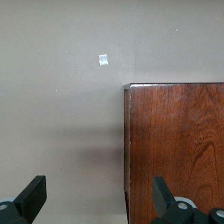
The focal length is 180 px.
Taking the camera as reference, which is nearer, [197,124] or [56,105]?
[197,124]

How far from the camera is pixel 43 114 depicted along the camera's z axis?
1.807 ft

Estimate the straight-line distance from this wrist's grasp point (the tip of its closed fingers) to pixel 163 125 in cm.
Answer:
21.5

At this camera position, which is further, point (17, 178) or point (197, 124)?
point (17, 178)

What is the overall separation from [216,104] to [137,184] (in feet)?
0.709

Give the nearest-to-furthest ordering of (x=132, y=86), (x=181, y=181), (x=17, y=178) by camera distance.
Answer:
(x=132, y=86) → (x=181, y=181) → (x=17, y=178)

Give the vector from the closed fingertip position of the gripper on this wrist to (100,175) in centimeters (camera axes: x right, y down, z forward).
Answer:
(-2.7, 13.8, 41.0)

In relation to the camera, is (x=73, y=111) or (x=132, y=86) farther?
(x=73, y=111)

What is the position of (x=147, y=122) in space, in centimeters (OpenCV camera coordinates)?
(6.7, 1.9, 34.3)

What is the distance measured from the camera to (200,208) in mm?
366

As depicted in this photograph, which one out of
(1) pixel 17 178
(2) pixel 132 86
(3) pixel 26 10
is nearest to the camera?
(2) pixel 132 86

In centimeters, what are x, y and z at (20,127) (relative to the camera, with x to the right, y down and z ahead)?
(-28.2, 4.8, 55.5)

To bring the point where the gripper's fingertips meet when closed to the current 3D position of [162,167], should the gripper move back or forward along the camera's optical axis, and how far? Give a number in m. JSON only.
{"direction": "forward", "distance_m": 0.191}

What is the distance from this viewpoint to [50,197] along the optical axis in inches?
22.91

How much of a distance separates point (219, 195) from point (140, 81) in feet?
1.129

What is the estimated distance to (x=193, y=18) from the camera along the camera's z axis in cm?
52.1

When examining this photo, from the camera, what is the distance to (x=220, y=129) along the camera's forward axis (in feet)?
1.136

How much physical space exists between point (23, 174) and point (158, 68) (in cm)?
53.6

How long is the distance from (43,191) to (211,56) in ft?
1.877

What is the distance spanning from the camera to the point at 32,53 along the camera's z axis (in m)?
0.529

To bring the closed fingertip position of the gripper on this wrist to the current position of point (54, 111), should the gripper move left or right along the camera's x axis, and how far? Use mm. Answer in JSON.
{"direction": "left", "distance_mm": 164}

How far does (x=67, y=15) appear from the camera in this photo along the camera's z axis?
0.517 metres

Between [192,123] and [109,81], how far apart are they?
0.277m

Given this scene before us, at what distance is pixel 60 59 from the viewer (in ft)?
1.745

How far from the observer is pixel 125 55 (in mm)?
533

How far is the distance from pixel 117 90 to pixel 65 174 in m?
0.312

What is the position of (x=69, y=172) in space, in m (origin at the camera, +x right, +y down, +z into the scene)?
(-0.136, 0.191, 0.572)
